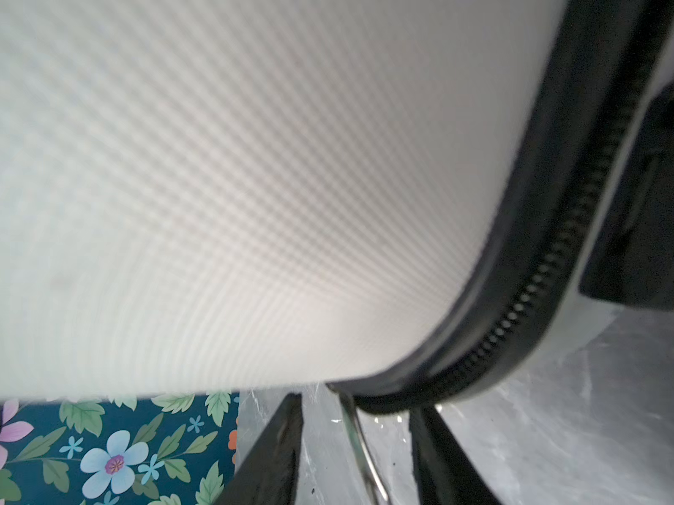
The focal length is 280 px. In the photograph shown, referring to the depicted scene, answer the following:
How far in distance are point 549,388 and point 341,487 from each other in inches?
8.29

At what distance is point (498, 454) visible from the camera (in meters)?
0.148

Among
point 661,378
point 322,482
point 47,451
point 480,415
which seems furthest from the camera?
point 47,451

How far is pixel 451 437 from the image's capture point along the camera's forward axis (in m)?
0.070

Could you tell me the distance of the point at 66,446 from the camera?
1.634ft

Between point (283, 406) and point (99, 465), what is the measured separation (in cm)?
64.0

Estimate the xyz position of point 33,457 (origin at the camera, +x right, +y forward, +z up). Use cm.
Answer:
(-46.7, 47.8, -29.6)

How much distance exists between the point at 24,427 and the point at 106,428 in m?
0.103

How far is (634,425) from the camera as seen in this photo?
0.106 meters

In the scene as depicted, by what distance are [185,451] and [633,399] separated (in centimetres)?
68.6

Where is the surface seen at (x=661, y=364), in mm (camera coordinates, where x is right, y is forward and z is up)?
(123, 101, -40)

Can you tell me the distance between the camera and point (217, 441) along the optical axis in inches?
23.63

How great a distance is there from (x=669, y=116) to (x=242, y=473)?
11.9 cm

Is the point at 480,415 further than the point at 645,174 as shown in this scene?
Yes

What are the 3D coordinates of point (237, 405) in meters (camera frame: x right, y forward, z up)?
(-0.212, 0.633, -0.310)

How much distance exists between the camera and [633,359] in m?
0.108

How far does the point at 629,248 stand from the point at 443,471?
6.4 centimetres

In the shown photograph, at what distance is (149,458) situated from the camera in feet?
1.782

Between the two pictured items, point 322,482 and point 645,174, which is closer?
point 645,174

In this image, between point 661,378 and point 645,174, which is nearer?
point 645,174

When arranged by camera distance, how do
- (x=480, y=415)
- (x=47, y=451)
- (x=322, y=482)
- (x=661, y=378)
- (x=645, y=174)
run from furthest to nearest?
1. (x=47, y=451)
2. (x=322, y=482)
3. (x=480, y=415)
4. (x=661, y=378)
5. (x=645, y=174)

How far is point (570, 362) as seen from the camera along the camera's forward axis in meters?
0.125

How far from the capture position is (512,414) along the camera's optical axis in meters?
0.144
